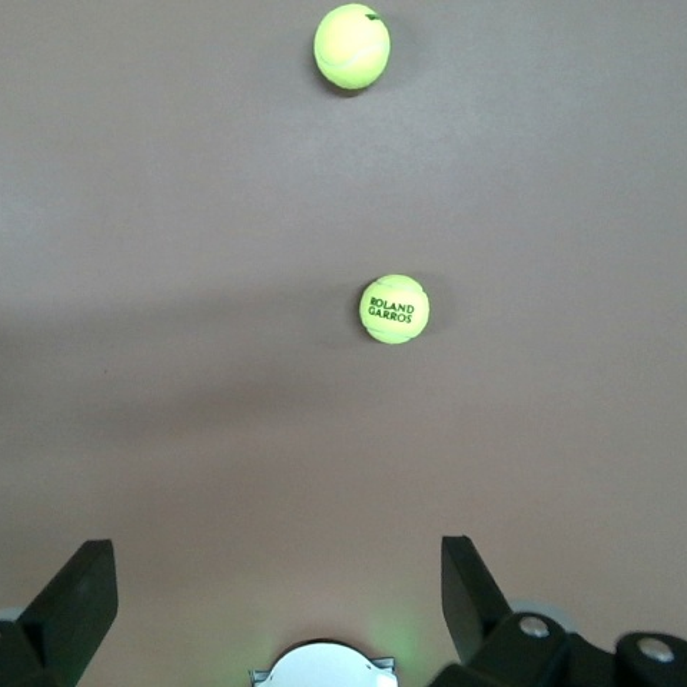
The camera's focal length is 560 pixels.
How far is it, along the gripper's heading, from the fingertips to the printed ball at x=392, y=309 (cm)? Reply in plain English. The gripper's remaining advance to be level with the printed ball at x=392, y=309 is 37.2 centimetres.
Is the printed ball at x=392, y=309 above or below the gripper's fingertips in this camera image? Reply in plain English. The printed ball at x=392, y=309 appears above the gripper's fingertips in the camera image.
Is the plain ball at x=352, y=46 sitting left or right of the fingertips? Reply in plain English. To line up with the plain ball at x=352, y=46, the gripper must shift right.
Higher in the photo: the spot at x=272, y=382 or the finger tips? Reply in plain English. In the photo, the spot at x=272, y=382 appears higher than the finger tips.
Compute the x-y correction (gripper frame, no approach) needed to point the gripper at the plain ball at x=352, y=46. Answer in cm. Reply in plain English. To line the gripper up with the plain ball at x=352, y=46 in its own frame, it should move 4.6 centimetres right and 28.1 centimetres up.
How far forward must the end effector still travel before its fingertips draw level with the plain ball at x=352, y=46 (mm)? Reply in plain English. The fingertips would draw level with the plain ball at x=352, y=46 after a forward move of 348 millimetres.
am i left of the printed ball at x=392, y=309 yes
